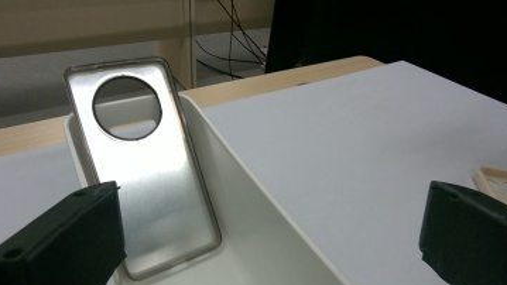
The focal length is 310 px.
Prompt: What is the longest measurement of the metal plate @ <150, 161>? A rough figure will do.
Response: Looks like 16 cm.

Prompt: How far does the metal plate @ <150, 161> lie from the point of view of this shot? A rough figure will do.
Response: 24 cm or so.

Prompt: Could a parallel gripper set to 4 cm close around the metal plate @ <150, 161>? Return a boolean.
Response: False

